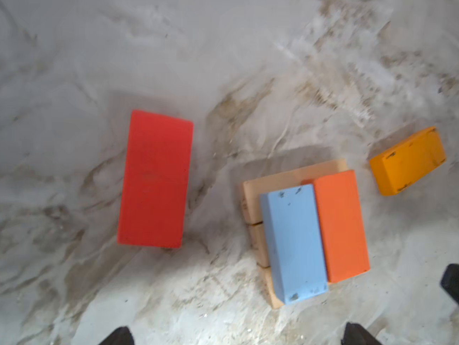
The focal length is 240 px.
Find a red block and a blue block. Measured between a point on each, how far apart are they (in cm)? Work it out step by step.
Red block: pixel (160, 135), depth ≈ 11.6 cm
Blue block: pixel (287, 207), depth ≈ 13.6 cm
Difference in the image plane ≈ 7.4 cm
Depth difference = 13.6 − 11.6 = 2.0 cm
Distance = √(difference in the image plane² + depth difference²) = √(7.4² + 2.0²) = 7.7 cm
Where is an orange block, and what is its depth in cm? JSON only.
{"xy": [337, 195], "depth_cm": 14.5}
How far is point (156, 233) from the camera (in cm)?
11.6
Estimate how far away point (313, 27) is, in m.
0.17
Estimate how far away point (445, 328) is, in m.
0.21
